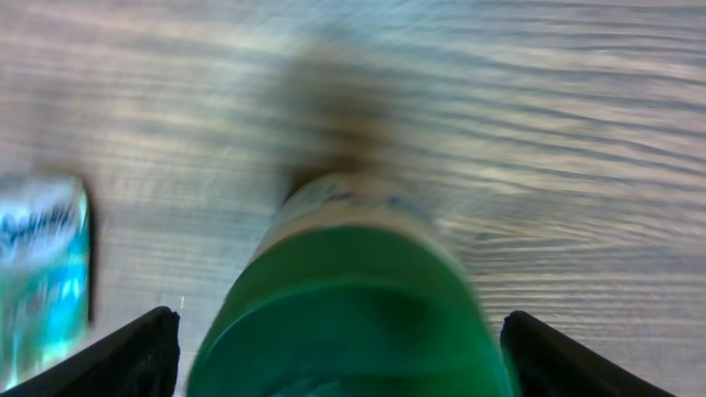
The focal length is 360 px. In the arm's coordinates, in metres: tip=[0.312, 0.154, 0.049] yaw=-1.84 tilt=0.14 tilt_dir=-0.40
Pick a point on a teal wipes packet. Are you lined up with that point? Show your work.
Teal wipes packet: pixel (45, 249)
Where the gripper would land: (347, 241)
Error right in the picture ≈ -0.108 m
Error up in the picture ≈ 0.007 m (as if seen from straight overhead; perspective puts the point's pixel below the landing spot)
Picture right, in the arm's axes = (cos(yaw), sin(yaw)) = (cos(-1.84), sin(-1.84)) = (-0.266, -0.964)
Picture up, in the arm's axes = (-sin(yaw), cos(yaw)) = (0.964, -0.266)
Move = error right × picture right + error up × picture up = -0.108 × (-0.266, -0.964) + 0.007 × (0.964, -0.266) = (0.035, 0.102) m
Goal = tip + move = (0.312, 0.154) + (0.035, 0.102) = (0.347, 0.256) m
Distance to move = √(0.035² + 0.102²) = 0.108 m
Lined up (within 0.02 m)? 0.108 ≥ 0.02, so no
